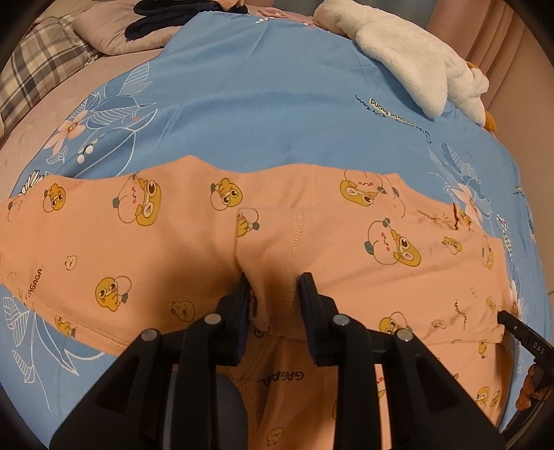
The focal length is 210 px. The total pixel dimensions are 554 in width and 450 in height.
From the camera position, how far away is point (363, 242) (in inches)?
5.81

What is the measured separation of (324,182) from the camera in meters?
0.168

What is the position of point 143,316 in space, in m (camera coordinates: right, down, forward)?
(-0.073, 0.049, 0.091)

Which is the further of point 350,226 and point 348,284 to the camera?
point 350,226

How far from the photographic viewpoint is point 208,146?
168mm

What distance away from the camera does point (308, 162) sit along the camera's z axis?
18.2cm

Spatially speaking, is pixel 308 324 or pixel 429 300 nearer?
pixel 308 324

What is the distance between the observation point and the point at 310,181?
165mm

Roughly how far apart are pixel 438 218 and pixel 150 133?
307 mm

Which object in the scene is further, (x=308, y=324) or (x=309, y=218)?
(x=309, y=218)

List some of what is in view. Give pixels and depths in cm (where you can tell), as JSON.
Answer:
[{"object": "white plush toy", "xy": [415, 65]}, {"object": "blue floral bedsheet", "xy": [264, 103], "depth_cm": 20.9}, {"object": "small garment", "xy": [180, 249], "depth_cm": 11.4}]

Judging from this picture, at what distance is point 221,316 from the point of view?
7.8 cm

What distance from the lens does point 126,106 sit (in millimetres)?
191

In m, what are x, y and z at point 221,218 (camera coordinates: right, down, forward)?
(-0.036, -0.005, 0.132)

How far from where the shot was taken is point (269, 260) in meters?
0.117

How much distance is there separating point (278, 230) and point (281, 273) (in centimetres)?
2.6

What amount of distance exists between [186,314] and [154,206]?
0.240 feet
